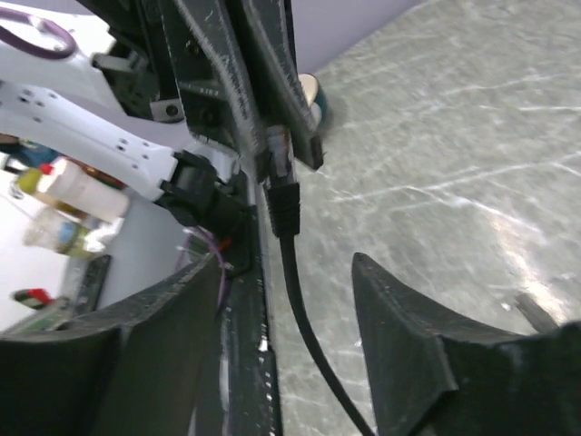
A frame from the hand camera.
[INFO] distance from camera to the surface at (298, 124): 11.8 cm
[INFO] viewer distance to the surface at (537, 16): 45.2 cm
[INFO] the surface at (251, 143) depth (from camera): 11.6 cm
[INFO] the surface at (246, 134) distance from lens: 11.8 cm
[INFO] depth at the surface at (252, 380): 43.0 cm
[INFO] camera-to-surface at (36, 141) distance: 40.2 cm
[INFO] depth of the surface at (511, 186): 36.9 cm
